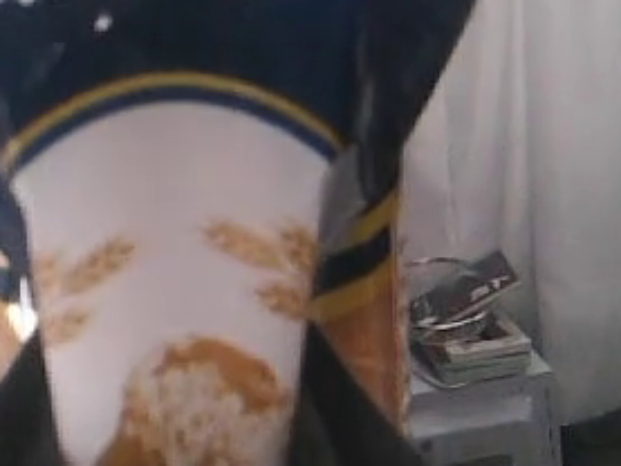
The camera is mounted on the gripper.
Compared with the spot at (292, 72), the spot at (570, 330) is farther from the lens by 2.12 m.
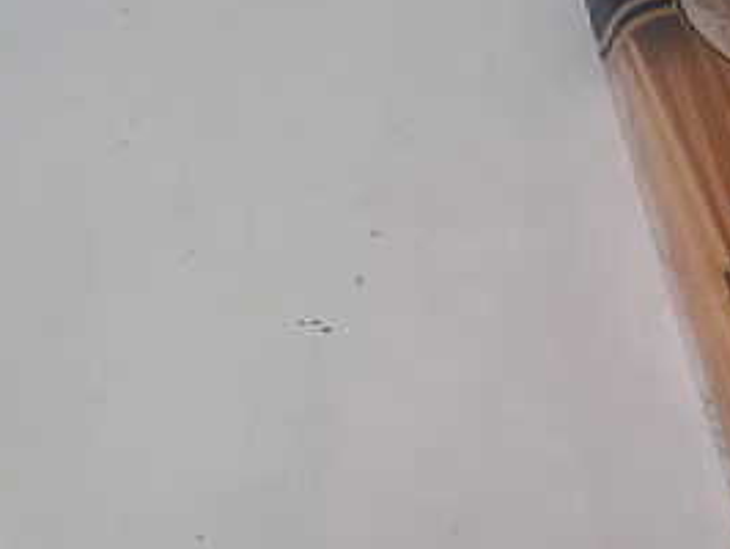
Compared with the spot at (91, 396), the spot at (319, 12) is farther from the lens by 0.09 m.
